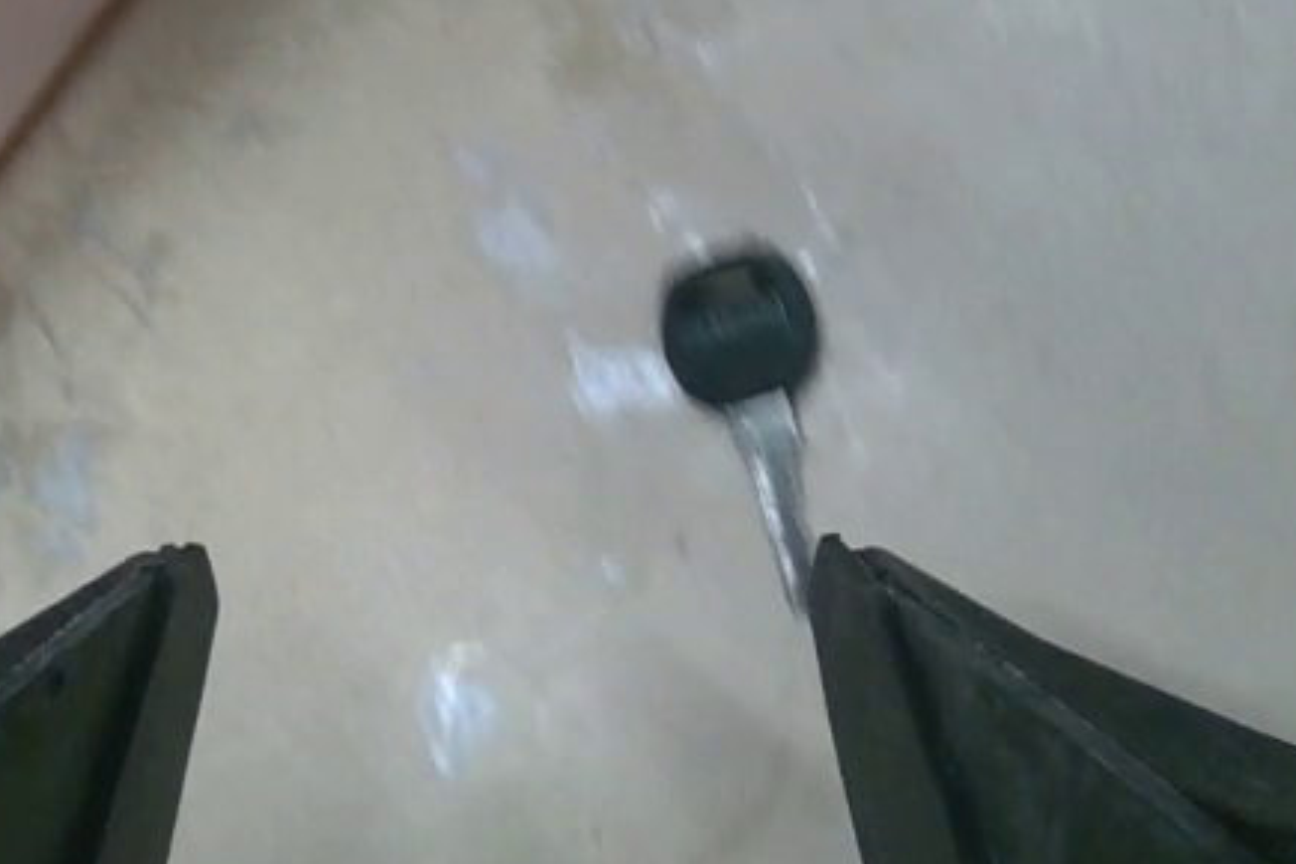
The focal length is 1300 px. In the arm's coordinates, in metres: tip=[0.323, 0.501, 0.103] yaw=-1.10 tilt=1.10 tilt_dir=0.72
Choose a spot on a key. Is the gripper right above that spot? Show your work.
Key: at (740, 302)
Spot straight below the gripper: (729, 576)
Offset right in the picture ≈ 0.005 m
Offset up in the picture ≈ 0.047 m
Picture right, in the arm's axes = (cos(yaw), sin(yaw)) = (cos(-1.10), sin(-1.10)) = (0.454, -0.891)
Picture up, in the arm's axes = (-sin(yaw), cos(yaw)) = (0.891, 0.454)
Move = offset right × picture right + offset up × picture up = 0.005 × (0.454, -0.891) + 0.047 × (0.891, 0.454) = (0.044, 0.017) m
Goal = tip + move = (0.323, 0.501) + (0.044, 0.017) = (0.367, 0.518) m
Distance to move = √(0.044² + 0.017²) = 0.047 m
Lined up (within 0.02 m)? 0.047 ≥ 0.02, so no
